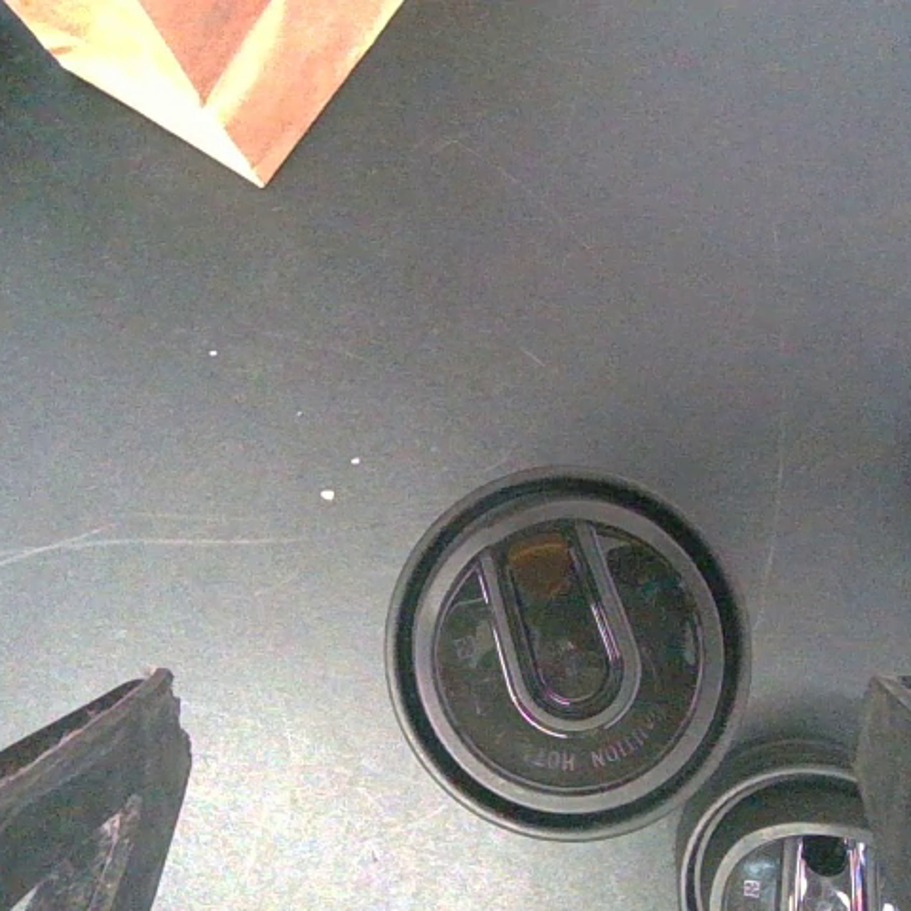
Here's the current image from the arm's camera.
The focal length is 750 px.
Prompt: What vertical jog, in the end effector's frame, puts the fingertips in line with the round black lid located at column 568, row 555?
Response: Down by 2.6 centimetres.

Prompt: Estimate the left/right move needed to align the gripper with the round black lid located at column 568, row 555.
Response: Right by 1.2 centimetres.

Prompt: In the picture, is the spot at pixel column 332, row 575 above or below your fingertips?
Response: Above.

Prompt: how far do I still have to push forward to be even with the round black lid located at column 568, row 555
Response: 7.7 centimetres.

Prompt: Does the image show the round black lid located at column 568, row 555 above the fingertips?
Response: Yes.

